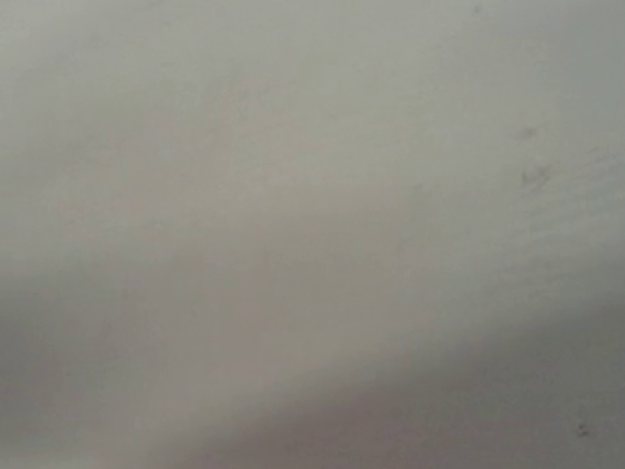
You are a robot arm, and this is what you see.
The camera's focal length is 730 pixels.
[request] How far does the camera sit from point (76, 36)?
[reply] around 33.4 cm
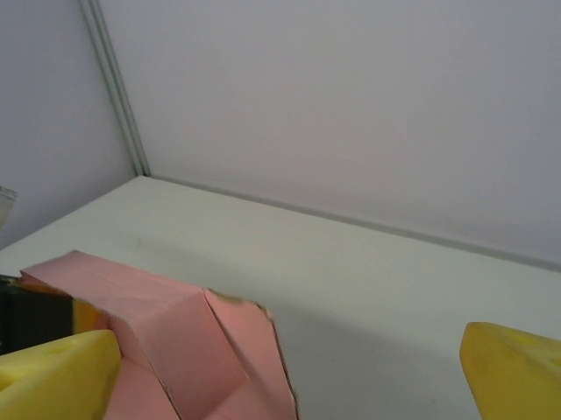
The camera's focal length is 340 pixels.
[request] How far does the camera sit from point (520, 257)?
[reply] around 50.2 cm
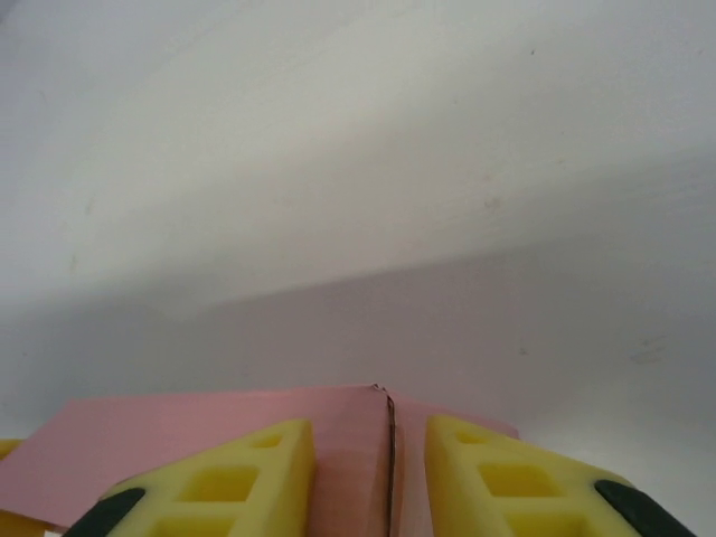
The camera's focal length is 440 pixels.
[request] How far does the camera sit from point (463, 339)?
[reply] around 18.8 cm
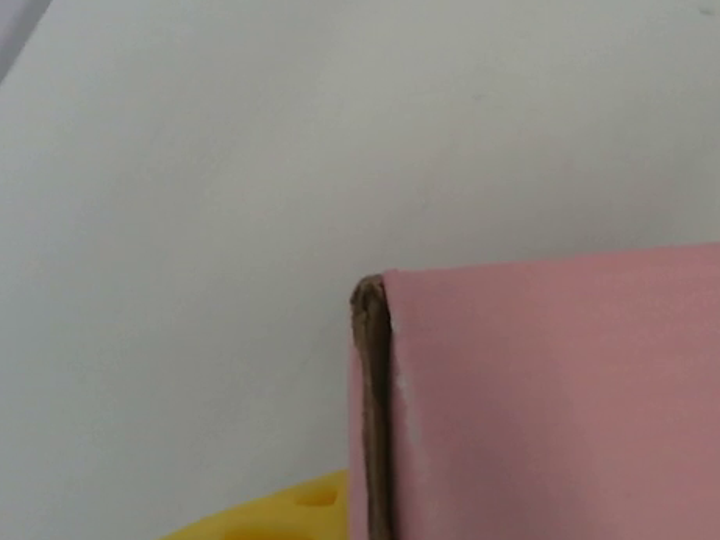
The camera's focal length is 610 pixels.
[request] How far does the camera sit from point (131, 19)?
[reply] around 35.5 cm
